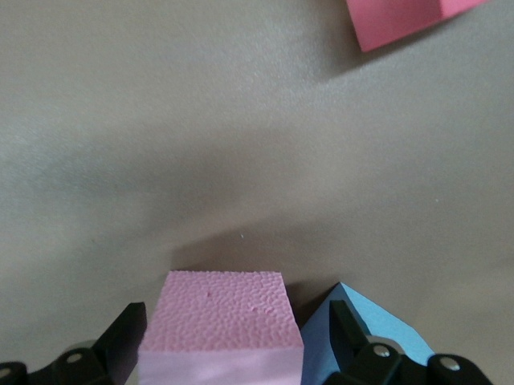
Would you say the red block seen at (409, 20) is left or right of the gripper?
The lateral correction needed for the red block seen at (409, 20) is to the right.
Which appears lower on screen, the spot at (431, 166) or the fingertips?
The fingertips are lower in the camera image.
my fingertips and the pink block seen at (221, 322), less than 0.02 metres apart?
no
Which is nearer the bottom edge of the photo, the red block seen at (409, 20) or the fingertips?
The fingertips are nearer the bottom of the photo than the red block seen at (409, 20).
